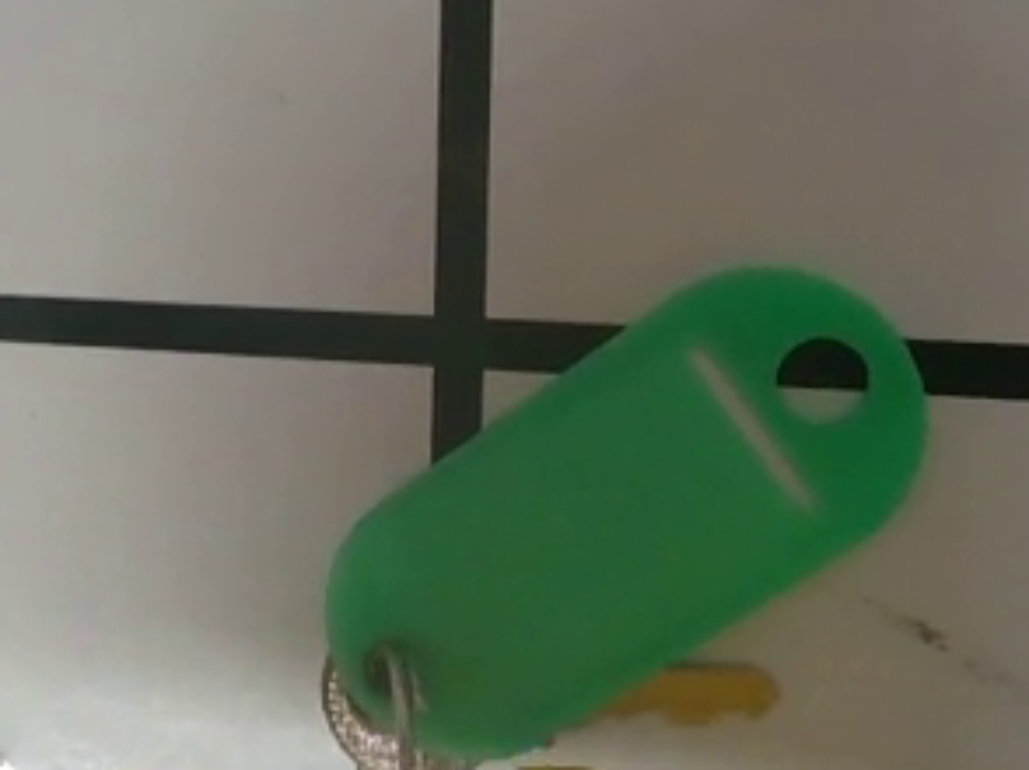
The real width of the green tag at <621, 523> is roughly 22mm.
The longest side of the green tag at <621, 523> is approximately 49mm.
Looking through the camera, the green tag at <621, 523> is about 102mm away.
